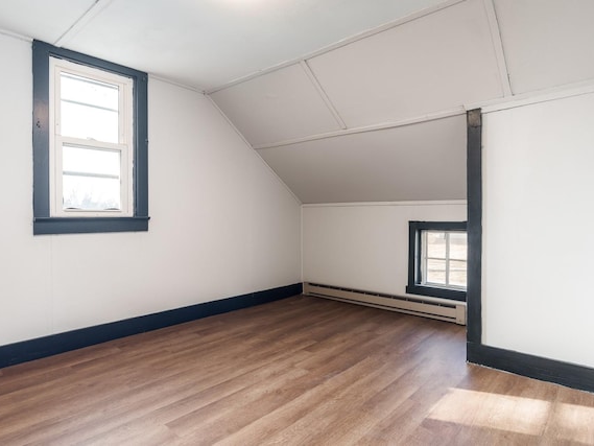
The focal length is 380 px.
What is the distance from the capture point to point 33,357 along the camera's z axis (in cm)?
258

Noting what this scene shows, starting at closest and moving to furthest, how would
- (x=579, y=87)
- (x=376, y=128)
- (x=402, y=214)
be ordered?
(x=579, y=87) < (x=376, y=128) < (x=402, y=214)

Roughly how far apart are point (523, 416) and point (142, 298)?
2.78 metres

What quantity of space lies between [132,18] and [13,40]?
0.93 metres

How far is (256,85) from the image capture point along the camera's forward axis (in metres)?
3.26

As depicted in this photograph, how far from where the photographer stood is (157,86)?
325 cm

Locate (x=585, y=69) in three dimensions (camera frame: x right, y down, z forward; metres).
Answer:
(1.58, -0.84, 2.07)

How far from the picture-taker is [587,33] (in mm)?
1950

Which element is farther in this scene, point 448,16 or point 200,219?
point 200,219

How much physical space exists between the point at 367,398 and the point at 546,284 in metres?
1.28

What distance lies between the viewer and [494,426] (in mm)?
1793

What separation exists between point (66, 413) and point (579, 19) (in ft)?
10.7

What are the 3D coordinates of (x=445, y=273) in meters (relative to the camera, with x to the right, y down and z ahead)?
(1.44, 0.49, 3.67)

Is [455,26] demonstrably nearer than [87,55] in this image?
Yes

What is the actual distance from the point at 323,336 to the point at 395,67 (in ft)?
6.93

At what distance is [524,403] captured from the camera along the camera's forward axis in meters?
2.01

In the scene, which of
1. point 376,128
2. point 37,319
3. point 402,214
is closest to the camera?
point 37,319

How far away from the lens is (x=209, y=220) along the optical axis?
3.69 metres

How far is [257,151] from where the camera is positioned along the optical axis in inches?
163

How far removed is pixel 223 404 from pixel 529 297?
6.33 feet

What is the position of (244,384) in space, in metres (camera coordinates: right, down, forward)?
(-0.31, 0.95, 2.22)

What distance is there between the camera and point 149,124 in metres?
3.22

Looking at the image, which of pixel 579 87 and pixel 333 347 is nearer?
pixel 579 87
